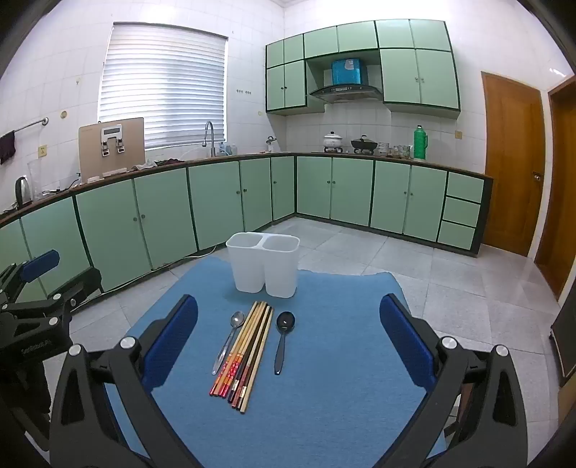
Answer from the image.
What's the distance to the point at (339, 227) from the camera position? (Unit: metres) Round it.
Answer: It's about 2.4 metres away.
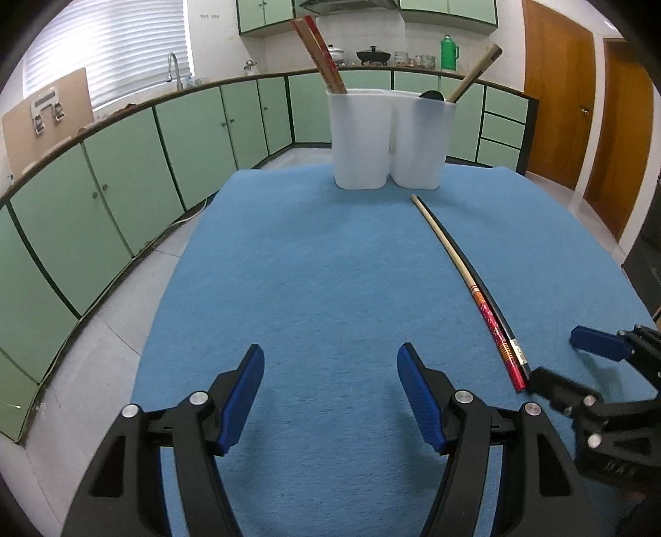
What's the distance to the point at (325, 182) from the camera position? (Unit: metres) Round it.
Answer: It's about 0.3 metres away.
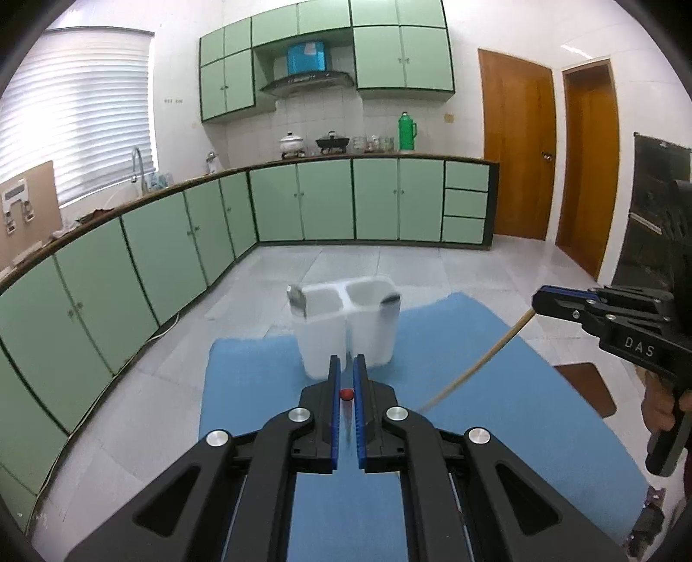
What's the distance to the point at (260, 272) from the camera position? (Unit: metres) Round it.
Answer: It's about 1.9 metres away.
